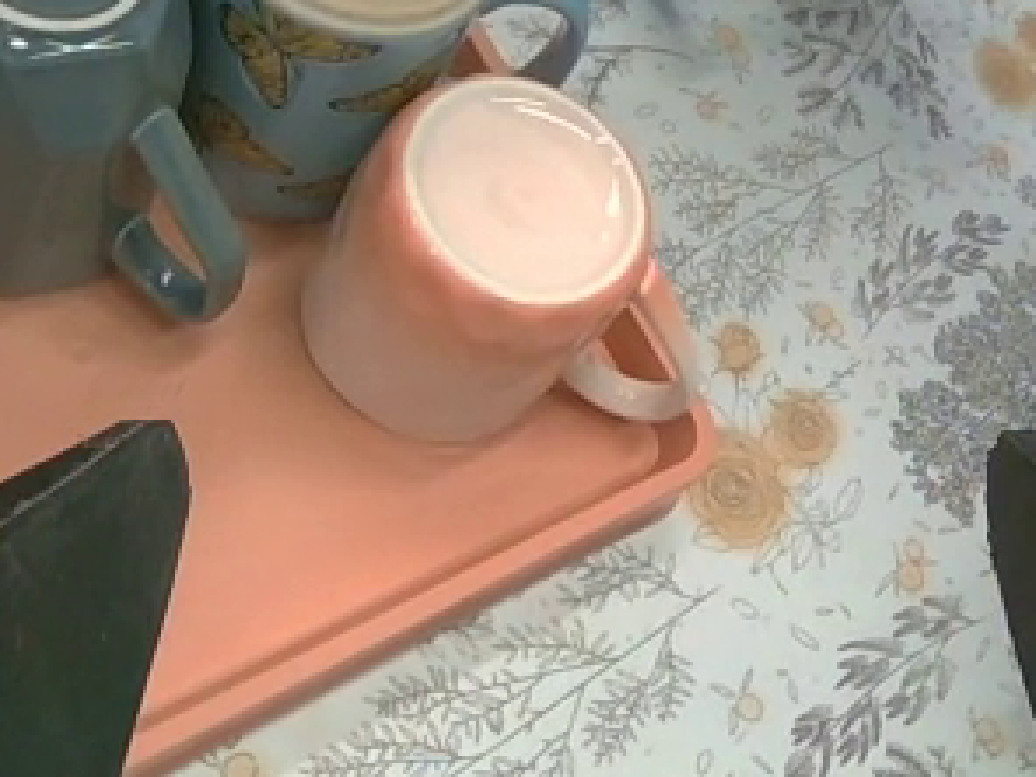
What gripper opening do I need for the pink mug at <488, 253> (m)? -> 0.102 metres.
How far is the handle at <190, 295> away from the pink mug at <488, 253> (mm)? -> 90 millimetres.
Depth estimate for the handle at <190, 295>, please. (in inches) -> 15.4 inches.
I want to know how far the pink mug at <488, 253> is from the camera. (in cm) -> 36.6 centimetres.
